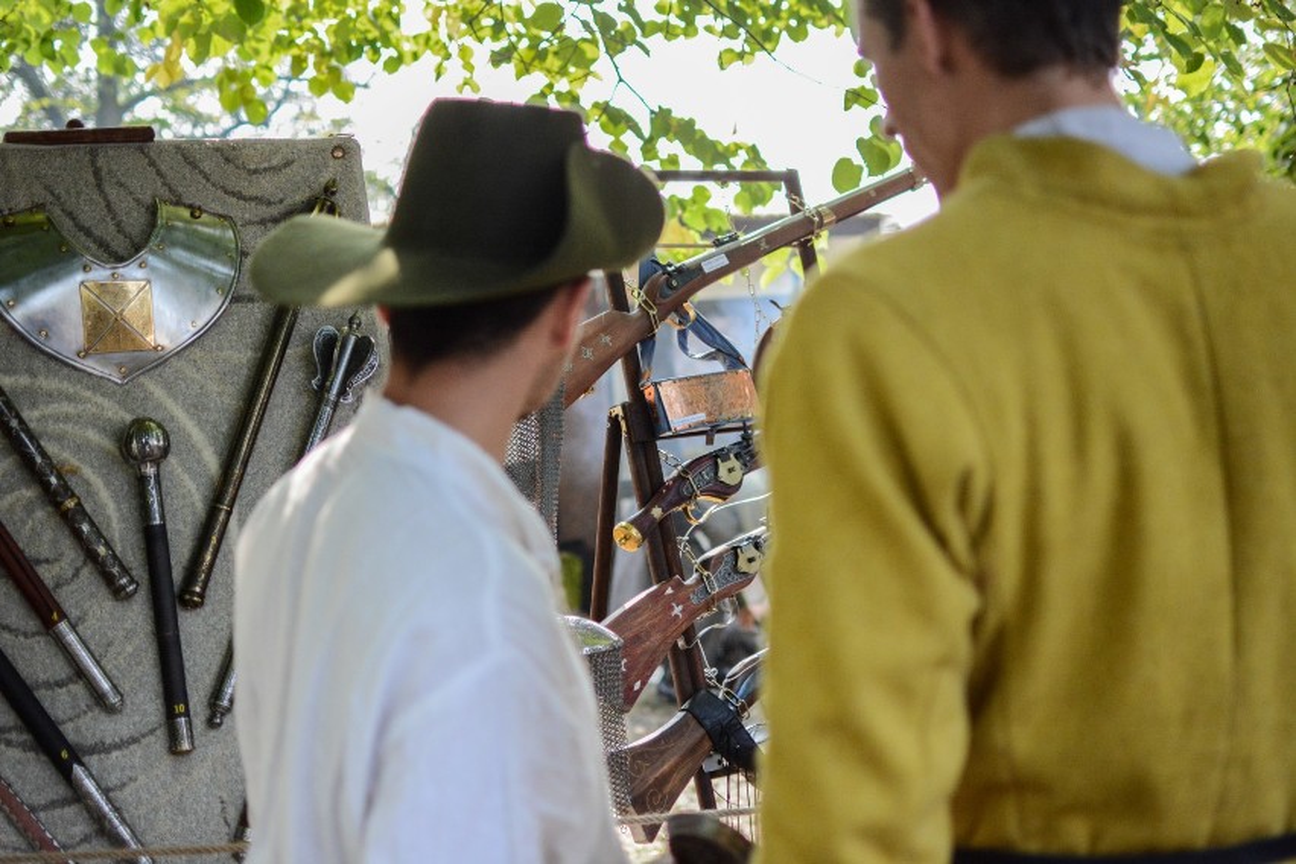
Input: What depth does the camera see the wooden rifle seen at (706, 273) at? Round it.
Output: Roughly 3.8 m.
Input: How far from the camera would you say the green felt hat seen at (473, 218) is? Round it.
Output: Roughly 2.0 m.
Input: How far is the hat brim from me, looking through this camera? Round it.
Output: Roughly 1.9 m.
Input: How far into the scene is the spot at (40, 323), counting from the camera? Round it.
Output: Roughly 3.4 m.
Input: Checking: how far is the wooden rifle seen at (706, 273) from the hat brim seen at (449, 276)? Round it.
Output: Roughly 1.9 m.
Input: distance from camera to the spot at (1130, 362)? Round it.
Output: Roughly 1.7 m.
